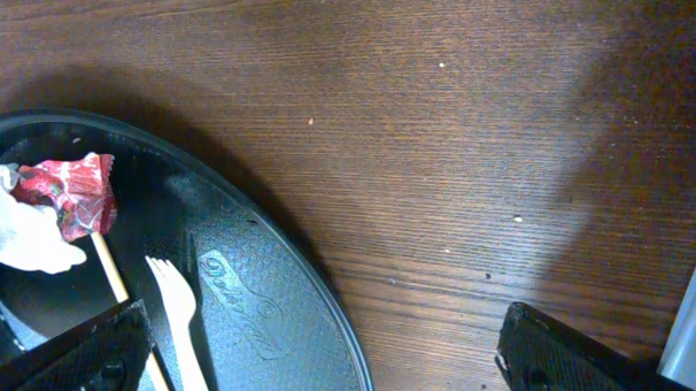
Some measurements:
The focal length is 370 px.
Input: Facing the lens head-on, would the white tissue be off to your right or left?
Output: right
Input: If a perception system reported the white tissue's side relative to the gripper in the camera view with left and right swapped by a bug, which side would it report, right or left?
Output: right
